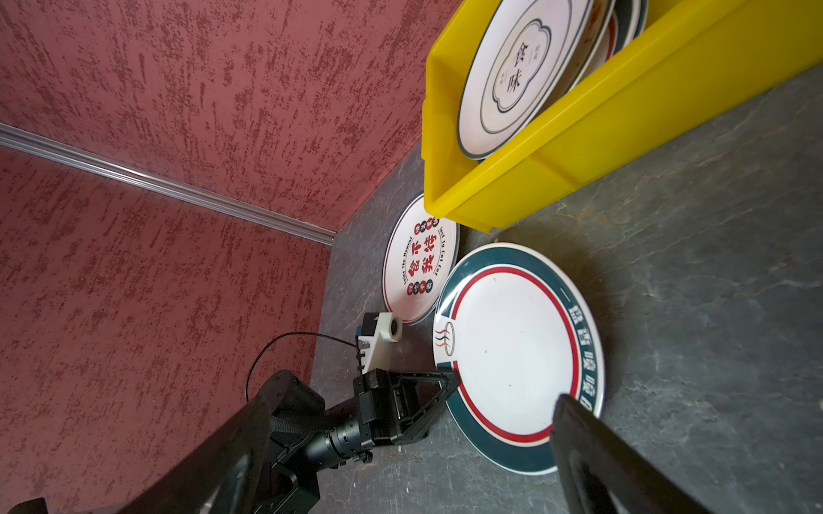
Sweeping sideways from the photo's centre, which direction gets you to the edge without ever passing the top plate near (544, 34), left or right?
left

Was the camera aimed too far right to have the plastic bin near (713, 50) centred?
no

